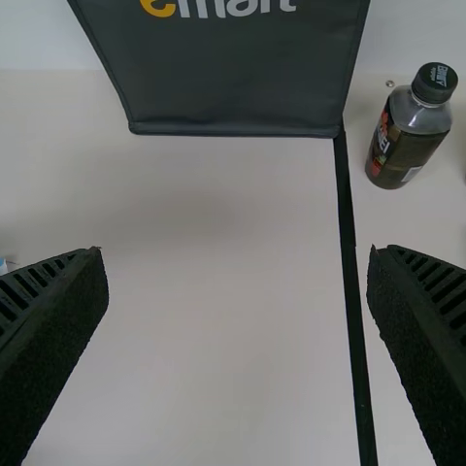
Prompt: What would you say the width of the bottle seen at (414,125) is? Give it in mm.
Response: roughly 72 mm

